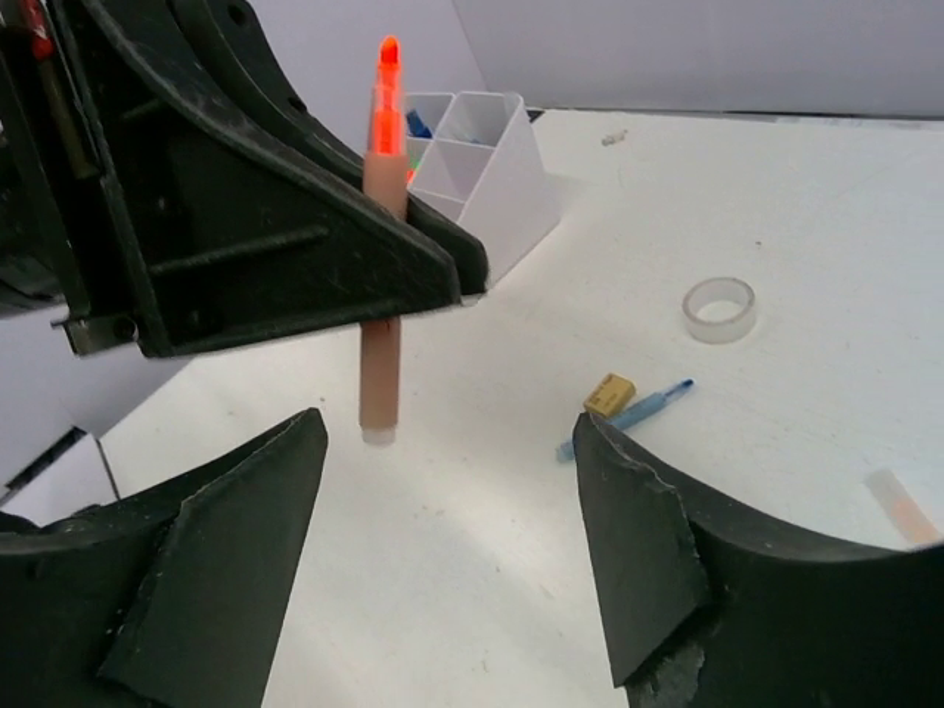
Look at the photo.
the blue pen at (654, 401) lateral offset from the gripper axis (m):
right by 0.129
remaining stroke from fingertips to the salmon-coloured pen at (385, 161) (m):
0.044
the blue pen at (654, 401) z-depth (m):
0.394
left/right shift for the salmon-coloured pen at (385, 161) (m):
left by 0.015
